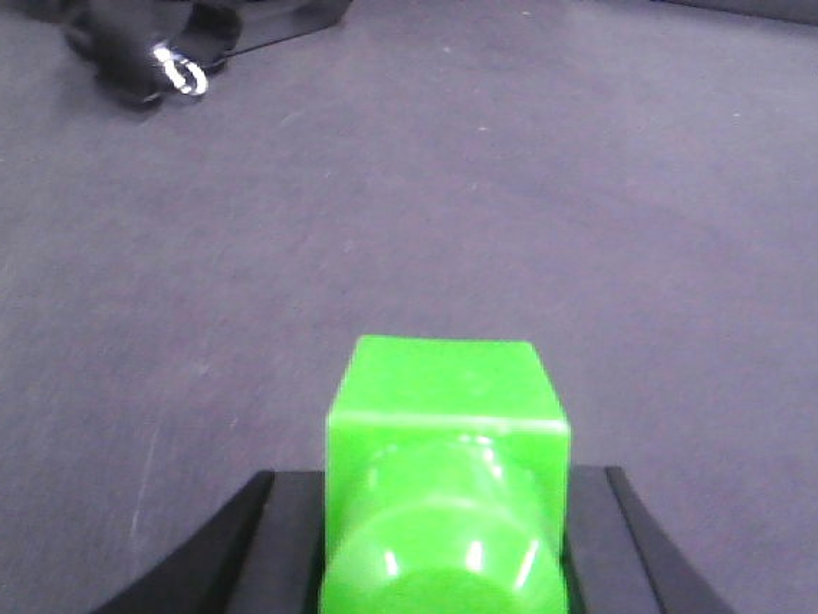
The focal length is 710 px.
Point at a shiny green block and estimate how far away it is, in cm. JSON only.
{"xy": [444, 597], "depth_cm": 8.0}
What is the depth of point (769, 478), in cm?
38.4
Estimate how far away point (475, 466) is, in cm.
9.0
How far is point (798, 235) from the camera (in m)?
0.54
